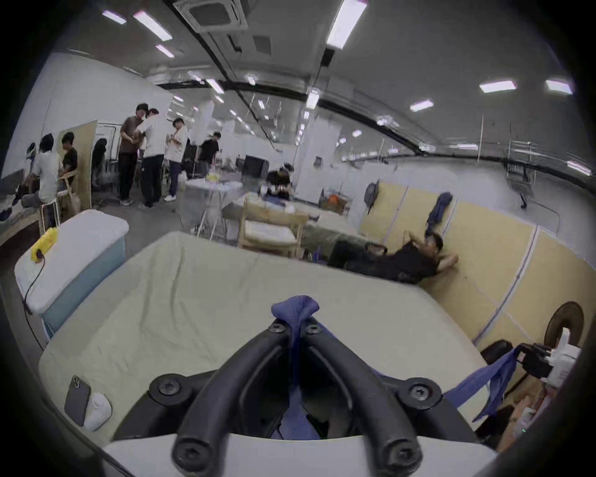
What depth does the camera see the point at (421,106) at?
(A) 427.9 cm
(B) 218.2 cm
(A)
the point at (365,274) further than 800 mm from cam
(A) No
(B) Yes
(B)
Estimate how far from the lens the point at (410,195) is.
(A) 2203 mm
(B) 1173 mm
(A)
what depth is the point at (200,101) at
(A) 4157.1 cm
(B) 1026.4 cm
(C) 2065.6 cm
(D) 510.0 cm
(D)
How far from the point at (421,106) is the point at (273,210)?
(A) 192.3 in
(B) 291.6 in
(B)
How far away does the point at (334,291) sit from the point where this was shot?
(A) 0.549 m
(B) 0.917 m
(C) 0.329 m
(B)
